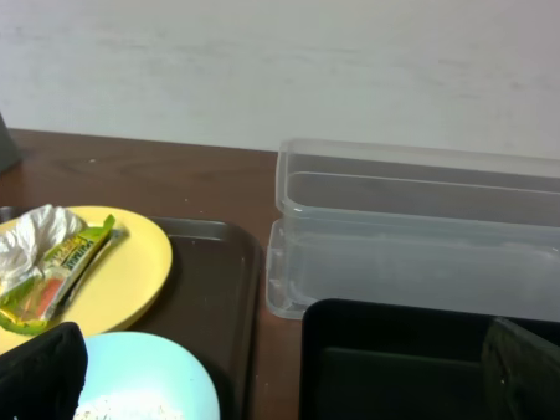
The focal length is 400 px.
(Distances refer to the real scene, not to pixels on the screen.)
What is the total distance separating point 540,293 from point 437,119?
32.3cm

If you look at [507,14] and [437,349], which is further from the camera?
[507,14]

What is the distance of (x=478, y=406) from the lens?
26.8 centimetres

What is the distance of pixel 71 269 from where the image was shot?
0.334m

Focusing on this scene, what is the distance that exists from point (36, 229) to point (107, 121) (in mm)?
310

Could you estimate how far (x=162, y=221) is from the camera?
1.362ft

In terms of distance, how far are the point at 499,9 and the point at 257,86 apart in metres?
0.324

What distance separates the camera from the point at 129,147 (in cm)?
59.7

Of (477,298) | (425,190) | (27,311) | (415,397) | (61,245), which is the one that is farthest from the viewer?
(425,190)

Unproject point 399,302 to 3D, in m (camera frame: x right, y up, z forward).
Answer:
(0.099, -0.077, 0.336)

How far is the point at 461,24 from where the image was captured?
0.514 m

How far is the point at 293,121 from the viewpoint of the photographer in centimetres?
59.5

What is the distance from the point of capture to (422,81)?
0.554 metres

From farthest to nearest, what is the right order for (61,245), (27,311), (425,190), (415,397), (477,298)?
1. (425,190)
2. (61,245)
3. (477,298)
4. (27,311)
5. (415,397)

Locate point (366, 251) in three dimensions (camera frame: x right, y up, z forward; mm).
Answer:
(64, -31, 300)

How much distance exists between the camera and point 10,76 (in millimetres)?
588

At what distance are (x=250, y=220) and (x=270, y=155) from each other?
0.180 meters

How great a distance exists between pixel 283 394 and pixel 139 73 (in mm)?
485

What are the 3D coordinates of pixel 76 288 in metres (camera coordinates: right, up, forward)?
(-0.167, -0.064, 0.326)

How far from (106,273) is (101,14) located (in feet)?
1.252

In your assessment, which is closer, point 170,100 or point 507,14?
point 507,14

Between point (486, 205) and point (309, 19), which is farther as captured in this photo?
point (309, 19)

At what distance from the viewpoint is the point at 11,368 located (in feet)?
0.234
